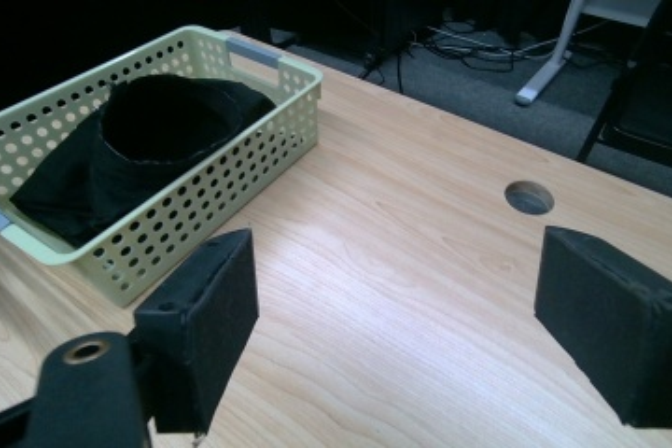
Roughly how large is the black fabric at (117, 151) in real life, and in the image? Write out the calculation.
Real size ~ 22.5 cm
Edges: (29, 214), (219, 80)
Apparent size = sqrt((219 - 29)**2 + (214 - 80)**2) = 232 px
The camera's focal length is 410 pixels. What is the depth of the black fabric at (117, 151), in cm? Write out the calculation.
Distance = focal length * real size / apparent size = 410 * 22.5 / 232 = 39.8 cm
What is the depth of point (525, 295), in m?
0.346
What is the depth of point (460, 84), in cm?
176.0
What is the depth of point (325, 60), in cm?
189.8
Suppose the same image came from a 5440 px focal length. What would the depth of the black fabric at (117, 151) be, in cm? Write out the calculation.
Distance = focal length * real size / apparent size = 5440 * 22.5 / 232 = 527.6 cm
